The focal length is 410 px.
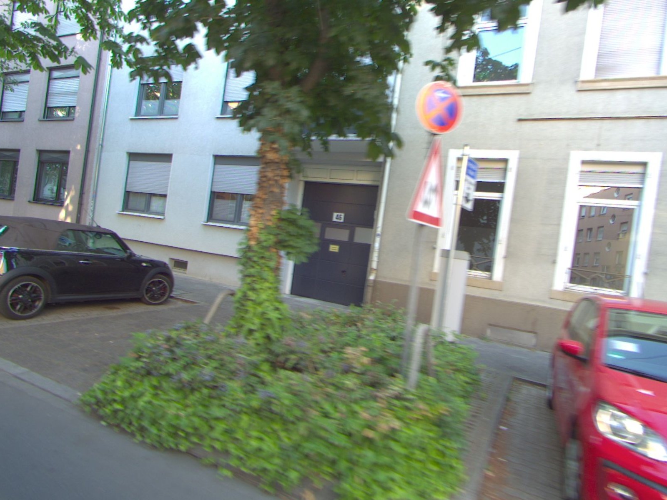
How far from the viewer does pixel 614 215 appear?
13181 millimetres

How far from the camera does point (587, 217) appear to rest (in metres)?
14.2

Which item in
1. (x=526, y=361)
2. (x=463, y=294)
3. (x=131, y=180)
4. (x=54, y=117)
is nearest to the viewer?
(x=463, y=294)

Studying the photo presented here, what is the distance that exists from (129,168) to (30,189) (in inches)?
212

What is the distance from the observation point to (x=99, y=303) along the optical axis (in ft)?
25.8

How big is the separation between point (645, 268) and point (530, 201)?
2.30 metres

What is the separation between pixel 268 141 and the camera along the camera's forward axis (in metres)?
3.77

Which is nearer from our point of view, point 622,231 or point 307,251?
point 307,251

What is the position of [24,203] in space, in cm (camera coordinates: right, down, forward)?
(-1179, -170, 1621)

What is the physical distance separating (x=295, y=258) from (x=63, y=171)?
15453mm

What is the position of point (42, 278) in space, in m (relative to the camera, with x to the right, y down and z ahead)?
(-4.40, 0.42, 6.38)

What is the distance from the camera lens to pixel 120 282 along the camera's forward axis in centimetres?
752

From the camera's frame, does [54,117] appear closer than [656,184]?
No

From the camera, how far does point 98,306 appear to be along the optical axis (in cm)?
763

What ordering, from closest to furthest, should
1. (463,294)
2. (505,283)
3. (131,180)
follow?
(463,294) < (505,283) < (131,180)

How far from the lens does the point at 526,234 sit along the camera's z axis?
8.18 m

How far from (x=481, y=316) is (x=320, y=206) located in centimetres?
500

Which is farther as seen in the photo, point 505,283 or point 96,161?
point 96,161

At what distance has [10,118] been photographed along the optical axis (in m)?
18.0

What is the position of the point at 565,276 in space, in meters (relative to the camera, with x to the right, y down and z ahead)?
(4.52, 0.50, 7.84)

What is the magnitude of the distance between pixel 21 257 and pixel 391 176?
23.1ft

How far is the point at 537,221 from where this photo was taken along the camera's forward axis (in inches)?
319

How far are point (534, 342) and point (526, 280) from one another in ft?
3.87
